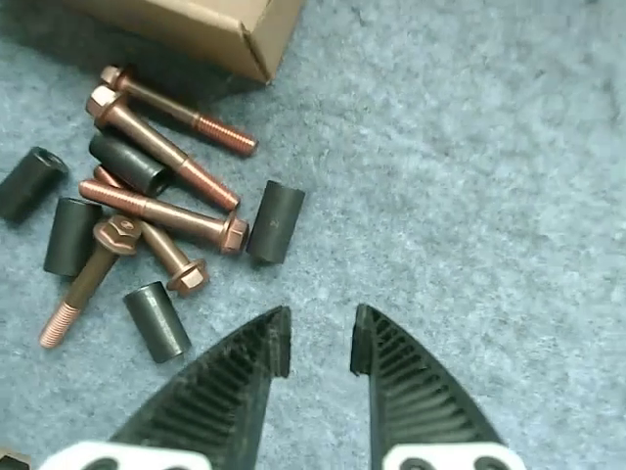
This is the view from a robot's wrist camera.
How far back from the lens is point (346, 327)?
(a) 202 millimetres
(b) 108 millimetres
a
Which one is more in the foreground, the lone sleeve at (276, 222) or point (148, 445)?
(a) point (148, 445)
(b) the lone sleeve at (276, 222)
a
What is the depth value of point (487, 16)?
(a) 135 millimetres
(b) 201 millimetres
b
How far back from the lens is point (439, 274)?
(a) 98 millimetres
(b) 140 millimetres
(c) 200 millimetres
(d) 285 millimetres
c
